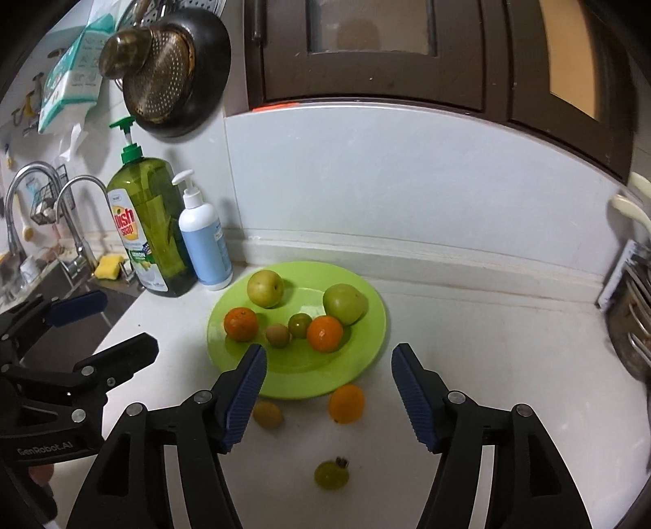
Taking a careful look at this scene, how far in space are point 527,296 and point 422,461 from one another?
1.085 feet

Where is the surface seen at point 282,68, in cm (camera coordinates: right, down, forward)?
(-7.1, -32.1, 27.8)

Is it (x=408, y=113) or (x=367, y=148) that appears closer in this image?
(x=408, y=113)

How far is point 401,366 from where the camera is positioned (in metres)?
0.102

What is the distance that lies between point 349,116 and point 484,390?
0.359 meters

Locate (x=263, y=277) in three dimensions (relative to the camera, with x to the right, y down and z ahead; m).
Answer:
(-0.082, -0.003, 0.309)

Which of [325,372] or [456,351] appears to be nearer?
[325,372]

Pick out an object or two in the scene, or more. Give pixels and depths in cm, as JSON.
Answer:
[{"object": "green plate", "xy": [366, 350], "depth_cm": 26.0}]

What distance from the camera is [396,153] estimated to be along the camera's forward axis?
10.91 inches

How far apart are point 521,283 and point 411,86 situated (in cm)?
35.0

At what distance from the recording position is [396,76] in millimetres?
260

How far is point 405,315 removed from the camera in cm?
32.3

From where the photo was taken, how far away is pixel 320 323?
260 mm

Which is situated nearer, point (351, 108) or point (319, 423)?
point (319, 423)

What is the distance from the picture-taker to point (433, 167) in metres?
0.276

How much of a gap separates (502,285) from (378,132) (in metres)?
0.299

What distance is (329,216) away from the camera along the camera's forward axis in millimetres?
355

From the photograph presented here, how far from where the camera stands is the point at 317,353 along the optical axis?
27.3 cm
